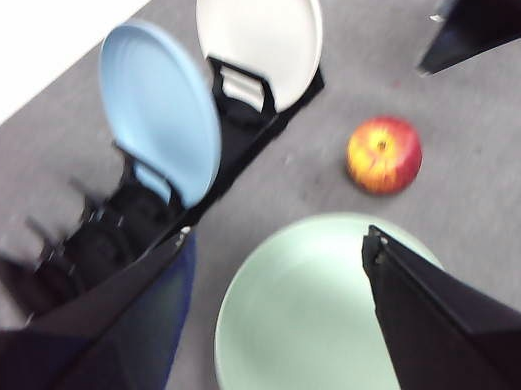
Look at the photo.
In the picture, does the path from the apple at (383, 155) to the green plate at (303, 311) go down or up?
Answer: Down.
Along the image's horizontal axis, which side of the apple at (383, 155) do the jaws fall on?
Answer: Left.
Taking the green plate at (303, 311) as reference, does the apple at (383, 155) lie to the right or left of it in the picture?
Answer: Right.
